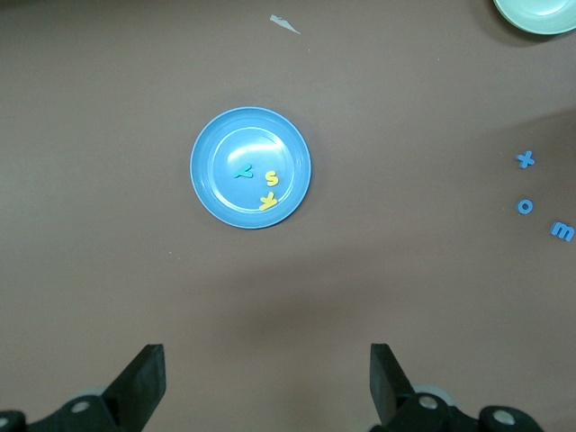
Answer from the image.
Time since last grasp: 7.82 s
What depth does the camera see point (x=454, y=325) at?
24.7 in
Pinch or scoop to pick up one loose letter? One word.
Pinch
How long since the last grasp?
The last grasp was 7.82 s ago.
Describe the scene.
A blue plate holding a few small letter-shaped pieces sits on a plain brownish surface. More blue letter-shaped pieces lie to the right, and part of a pale green dish shows in the top right corner. Two dark gripper parts reach in from the bottom edge.
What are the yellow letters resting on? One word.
Plate
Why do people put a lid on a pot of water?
A lid traps heat so the water boils faster.
